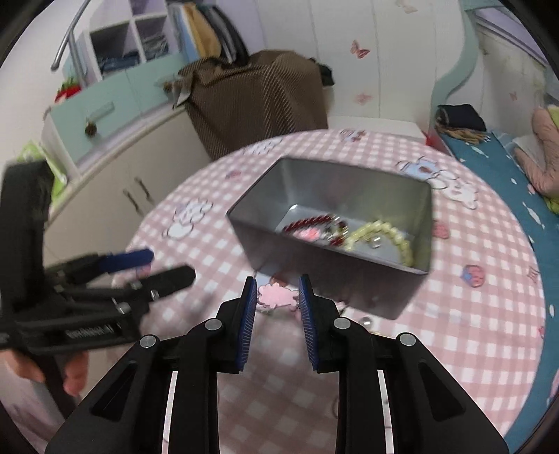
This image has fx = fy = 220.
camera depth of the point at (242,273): 204 millimeters.
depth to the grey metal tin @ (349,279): 131 millimeters.
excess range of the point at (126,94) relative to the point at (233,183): 273 millimeters.
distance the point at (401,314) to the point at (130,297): 188 millimeters.
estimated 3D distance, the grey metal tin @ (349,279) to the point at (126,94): 1006 millimeters.
